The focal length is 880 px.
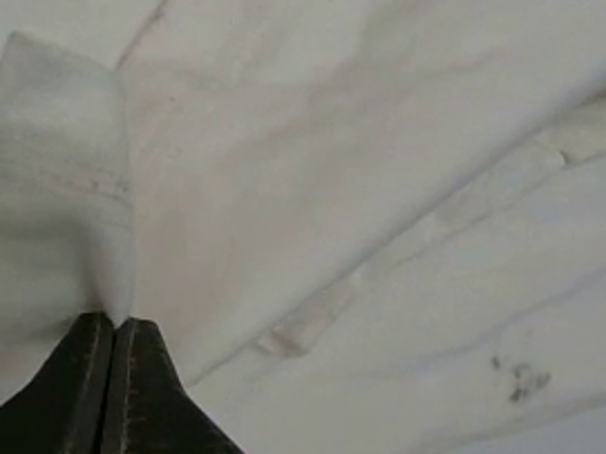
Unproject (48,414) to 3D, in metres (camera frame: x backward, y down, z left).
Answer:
(-0.094, 0.021, 0.028)

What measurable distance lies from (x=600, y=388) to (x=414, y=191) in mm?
150

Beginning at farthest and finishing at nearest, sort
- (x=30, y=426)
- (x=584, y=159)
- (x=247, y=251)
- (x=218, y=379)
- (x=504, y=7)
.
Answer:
(x=584, y=159) > (x=218, y=379) > (x=504, y=7) > (x=247, y=251) > (x=30, y=426)

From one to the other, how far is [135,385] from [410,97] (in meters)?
0.142

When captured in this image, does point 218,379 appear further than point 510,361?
No

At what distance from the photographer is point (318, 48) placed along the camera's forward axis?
22.8 centimetres

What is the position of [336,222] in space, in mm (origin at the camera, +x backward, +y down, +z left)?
(-220, -1, -8)

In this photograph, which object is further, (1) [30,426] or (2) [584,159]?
(2) [584,159]

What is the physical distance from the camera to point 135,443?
3.44 inches

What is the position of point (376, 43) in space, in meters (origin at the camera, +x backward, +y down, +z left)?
(-0.231, -0.047, -0.018)

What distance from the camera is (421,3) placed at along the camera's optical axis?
0.236 metres

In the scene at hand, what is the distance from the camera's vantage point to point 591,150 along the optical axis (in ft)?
1.003

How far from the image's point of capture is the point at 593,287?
0.324 m

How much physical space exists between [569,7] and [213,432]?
187 millimetres

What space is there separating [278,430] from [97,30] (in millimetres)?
140

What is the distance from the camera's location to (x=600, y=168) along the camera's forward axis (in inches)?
12.29

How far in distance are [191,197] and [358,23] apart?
0.208 feet

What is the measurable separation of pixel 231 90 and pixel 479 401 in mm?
155

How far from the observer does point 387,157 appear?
225 millimetres

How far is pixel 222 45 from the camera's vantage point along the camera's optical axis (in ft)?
0.725

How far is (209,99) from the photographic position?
21.8 cm

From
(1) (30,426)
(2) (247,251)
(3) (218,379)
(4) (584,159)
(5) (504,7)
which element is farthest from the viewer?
(4) (584,159)
